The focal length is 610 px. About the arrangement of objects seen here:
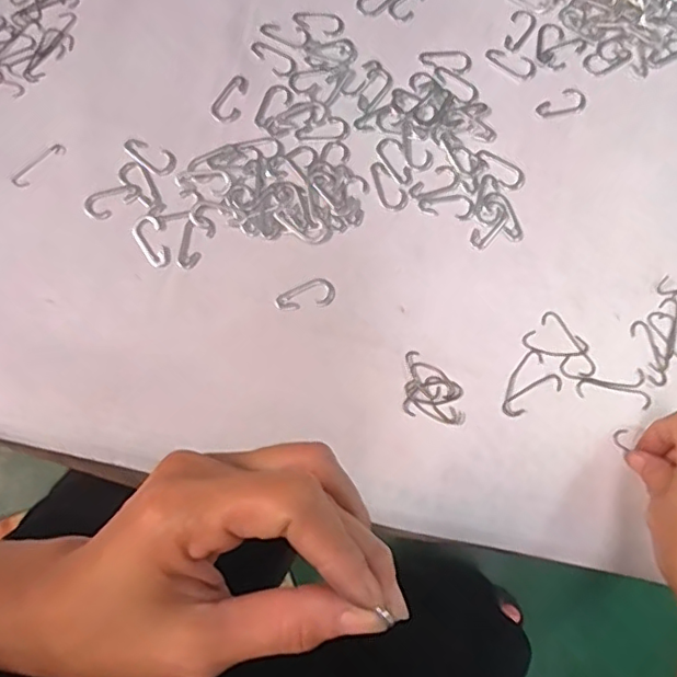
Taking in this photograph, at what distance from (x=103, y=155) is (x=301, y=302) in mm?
170

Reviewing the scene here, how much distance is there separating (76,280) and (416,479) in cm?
24.5

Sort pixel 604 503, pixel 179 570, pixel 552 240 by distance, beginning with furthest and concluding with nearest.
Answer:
pixel 552 240
pixel 604 503
pixel 179 570

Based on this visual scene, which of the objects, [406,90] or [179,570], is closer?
[179,570]

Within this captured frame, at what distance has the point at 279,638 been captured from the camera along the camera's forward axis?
0.629 feet

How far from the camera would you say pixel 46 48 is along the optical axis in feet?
1.420

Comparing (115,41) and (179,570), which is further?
(115,41)

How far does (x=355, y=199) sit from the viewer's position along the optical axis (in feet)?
1.335

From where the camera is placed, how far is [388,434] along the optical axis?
1.208ft

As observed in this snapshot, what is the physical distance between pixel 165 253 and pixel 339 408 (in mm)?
151

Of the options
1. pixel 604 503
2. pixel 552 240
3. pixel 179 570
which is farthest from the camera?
pixel 552 240

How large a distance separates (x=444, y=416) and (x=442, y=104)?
215 millimetres

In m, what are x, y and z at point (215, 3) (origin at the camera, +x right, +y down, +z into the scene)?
(-0.088, -0.239, 0.436)

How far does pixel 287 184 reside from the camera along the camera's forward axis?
40.9cm

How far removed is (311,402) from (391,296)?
0.086m

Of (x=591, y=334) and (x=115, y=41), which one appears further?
(x=115, y=41)

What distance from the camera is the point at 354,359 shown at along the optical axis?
0.381 m

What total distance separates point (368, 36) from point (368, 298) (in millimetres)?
197

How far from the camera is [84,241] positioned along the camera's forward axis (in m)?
0.402

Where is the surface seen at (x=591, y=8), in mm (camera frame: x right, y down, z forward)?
(184, -240, 437)

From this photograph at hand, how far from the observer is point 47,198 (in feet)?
1.348

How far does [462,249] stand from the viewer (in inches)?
15.79

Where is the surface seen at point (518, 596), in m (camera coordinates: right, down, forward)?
(0.309, 0.442, 1.051)
